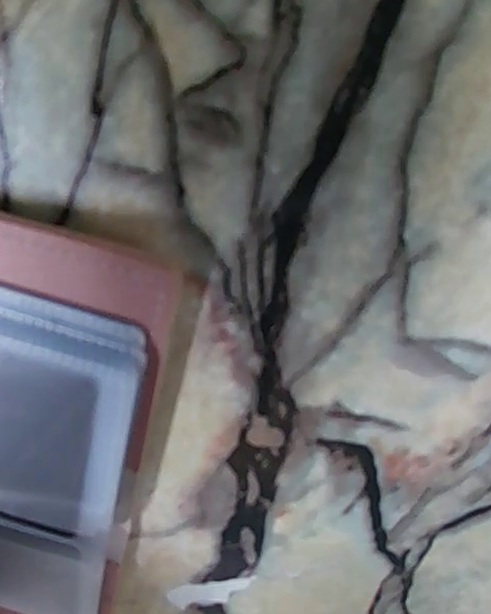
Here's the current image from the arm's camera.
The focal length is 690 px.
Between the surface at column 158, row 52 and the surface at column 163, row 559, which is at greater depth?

the surface at column 163, row 559

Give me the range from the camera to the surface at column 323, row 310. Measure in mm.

approx. 129 millimetres

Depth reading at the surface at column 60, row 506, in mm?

approx. 151 millimetres

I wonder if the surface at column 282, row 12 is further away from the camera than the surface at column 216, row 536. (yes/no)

no

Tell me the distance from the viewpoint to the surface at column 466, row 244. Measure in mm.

approx. 118 millimetres

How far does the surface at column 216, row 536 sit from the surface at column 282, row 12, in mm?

approx. 130 millimetres

